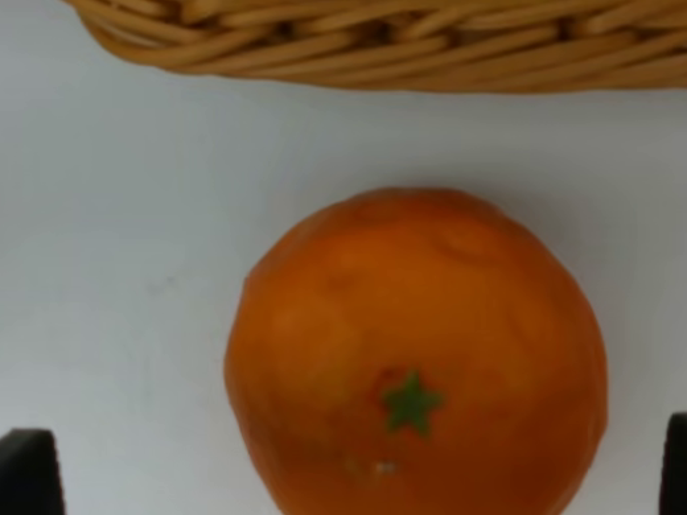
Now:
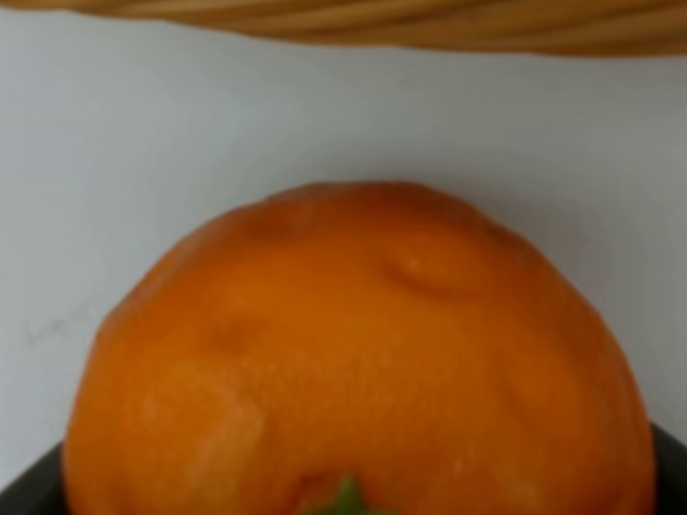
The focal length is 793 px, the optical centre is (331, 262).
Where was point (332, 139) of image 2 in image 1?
[356, 143]
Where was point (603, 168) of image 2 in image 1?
[557, 160]
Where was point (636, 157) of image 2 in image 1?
[581, 152]
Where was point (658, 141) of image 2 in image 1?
[598, 140]
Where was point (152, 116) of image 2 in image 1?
[225, 130]
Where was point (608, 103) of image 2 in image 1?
[560, 112]
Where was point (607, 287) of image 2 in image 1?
[560, 247]
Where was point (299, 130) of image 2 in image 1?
[332, 137]
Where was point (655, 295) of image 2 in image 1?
[596, 253]
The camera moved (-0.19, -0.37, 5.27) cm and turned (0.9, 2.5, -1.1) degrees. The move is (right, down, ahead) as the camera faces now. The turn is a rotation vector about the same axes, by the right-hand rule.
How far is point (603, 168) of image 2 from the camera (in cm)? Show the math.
In image 1: (557, 160)
Lens distortion: small
Corrected for the turn = (557, 160) rotated by (-0.9, -2.5, 1.1) degrees = (521, 178)
Parallax in x = 521 - 603 = -82 px
Pixels from centre = 521 - 331 = 190 px
Depth = (focal length · move right - pixels from centre · move ahead) / parallax = (793 · (-0.19) - 190 · 5.27) / (-82) = (-150.67 - 1001.3) / (-82) = -1151.97 / (-82) = 14.0 cm
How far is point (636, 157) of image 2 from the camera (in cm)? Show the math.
In image 1: (581, 152)
Lens distortion: small
Corrected for the turn = (581, 152) rotated by (-0.9, -2.5, 1.1) degrees = (545, 170)
Parallax in x = 545 - 636 = -91 px
Pixels from centre = 545 - 331 = 214 px
Depth = (focal length · move right - pixels from centre · move ahead) / parallax = (793 · (-0.19) - 214 · 5.27) / (-91) = (-150.67 - 1127.78) / (-91) = -1278.45 / (-91) = 14.0 cm
